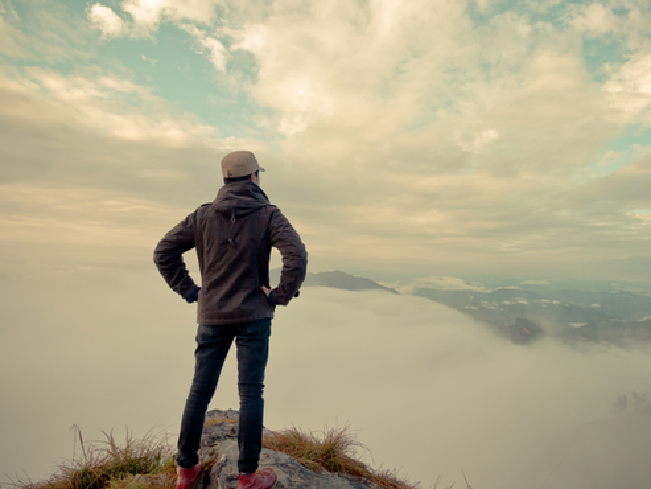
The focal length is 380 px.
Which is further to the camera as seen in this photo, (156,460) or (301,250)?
(156,460)

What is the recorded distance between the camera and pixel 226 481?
4291 millimetres

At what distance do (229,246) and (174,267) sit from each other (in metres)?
1.04

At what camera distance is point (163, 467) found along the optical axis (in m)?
5.37

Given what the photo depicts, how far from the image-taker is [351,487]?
16.6 feet

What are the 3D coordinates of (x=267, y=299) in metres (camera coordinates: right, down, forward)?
(-0.64, 0.61, 4.30)

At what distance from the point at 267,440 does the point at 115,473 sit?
6.40 feet

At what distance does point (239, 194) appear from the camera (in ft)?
14.0

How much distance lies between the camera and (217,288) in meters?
4.32

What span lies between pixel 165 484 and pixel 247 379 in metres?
1.86

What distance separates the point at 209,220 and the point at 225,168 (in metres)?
0.61

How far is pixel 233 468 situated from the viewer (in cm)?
444

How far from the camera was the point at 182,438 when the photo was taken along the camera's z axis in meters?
4.27

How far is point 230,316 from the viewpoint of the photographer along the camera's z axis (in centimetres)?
416

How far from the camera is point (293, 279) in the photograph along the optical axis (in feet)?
13.7

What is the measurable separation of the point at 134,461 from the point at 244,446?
2474 millimetres

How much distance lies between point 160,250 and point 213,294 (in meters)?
0.99

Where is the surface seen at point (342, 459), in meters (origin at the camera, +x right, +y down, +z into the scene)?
(0.26, 3.18, 5.57)

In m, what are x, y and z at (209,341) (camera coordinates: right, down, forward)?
(-1.26, 1.07, 4.33)

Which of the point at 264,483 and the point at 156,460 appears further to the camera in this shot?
the point at 156,460

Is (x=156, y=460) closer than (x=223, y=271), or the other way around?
(x=223, y=271)
